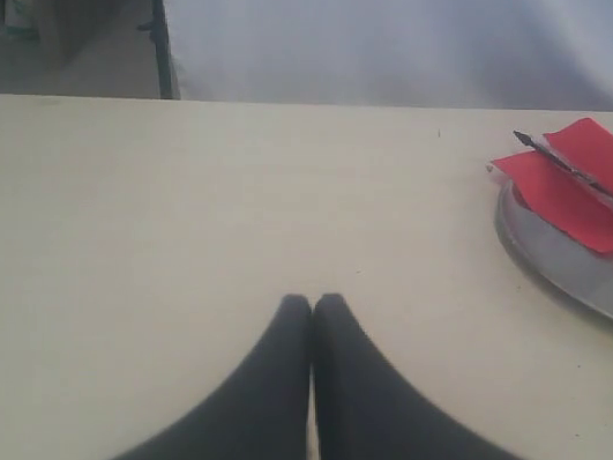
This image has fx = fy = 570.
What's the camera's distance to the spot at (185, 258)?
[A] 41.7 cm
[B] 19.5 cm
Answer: [A] 41.7 cm
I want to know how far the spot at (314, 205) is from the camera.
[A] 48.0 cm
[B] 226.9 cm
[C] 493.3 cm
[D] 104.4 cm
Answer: [A] 48.0 cm
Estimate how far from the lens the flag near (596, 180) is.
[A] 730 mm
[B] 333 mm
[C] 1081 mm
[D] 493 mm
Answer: [D] 493 mm
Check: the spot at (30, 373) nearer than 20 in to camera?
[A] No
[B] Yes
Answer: [B] Yes
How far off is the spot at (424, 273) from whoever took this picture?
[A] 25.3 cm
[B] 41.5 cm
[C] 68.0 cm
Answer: [B] 41.5 cm
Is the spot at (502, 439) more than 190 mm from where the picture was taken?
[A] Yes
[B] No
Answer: [A] Yes
